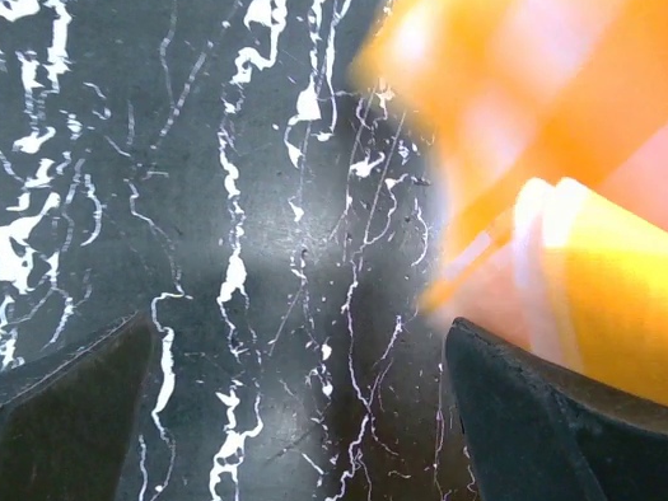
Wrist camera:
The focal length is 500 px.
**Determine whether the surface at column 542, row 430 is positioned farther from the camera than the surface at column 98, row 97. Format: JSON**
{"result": false}

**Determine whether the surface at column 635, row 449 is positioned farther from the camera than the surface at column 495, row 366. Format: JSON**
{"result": false}

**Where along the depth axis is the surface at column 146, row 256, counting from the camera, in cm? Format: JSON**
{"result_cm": 27.5}

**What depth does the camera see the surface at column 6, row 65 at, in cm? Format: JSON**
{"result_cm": 26.8}

